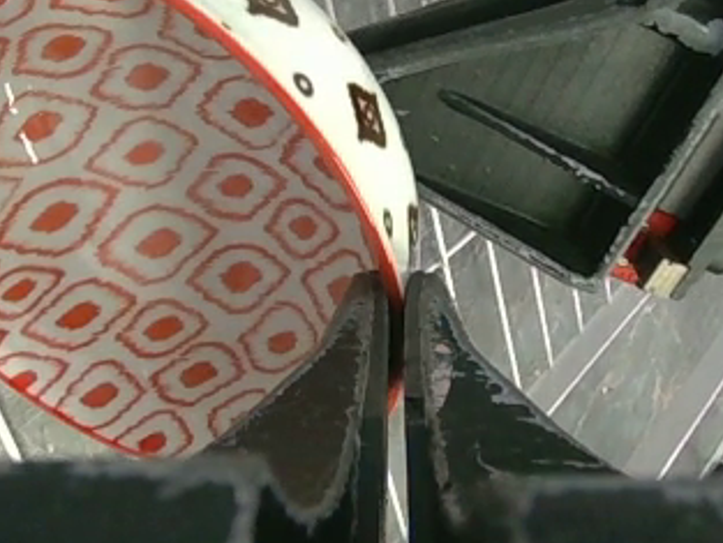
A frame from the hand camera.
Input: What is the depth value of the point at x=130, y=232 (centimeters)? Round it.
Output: 19 centimeters
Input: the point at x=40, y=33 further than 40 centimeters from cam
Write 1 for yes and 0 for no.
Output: 0
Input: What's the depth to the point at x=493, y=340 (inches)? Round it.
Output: 17 inches
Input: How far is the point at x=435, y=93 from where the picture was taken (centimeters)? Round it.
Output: 20 centimeters
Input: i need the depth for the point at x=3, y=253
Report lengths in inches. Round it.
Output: 7 inches
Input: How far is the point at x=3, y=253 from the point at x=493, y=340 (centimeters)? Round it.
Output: 29 centimeters
